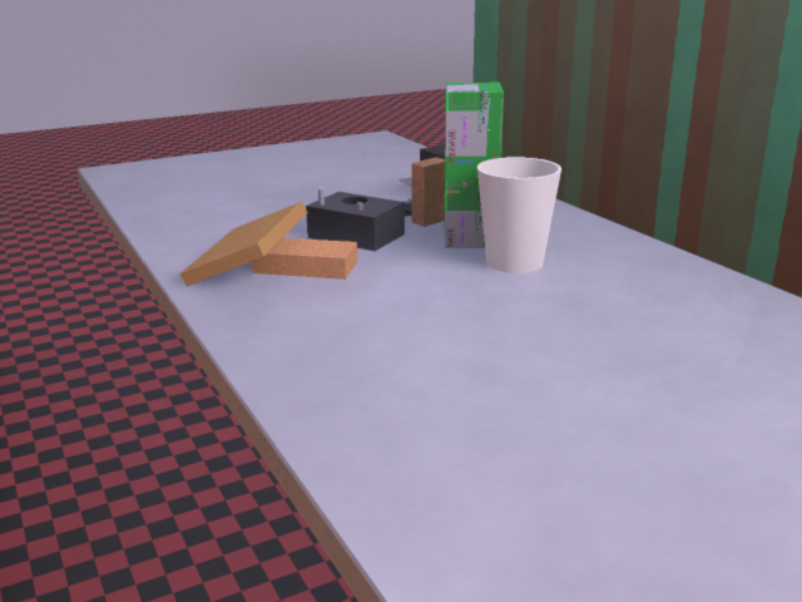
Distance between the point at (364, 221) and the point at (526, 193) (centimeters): 20.5
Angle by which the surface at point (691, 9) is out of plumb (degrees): 0
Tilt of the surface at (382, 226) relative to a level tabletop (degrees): 90
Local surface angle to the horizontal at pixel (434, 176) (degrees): 90
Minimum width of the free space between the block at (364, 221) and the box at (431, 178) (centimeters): 3.6
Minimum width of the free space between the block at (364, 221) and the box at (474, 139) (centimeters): 4.9
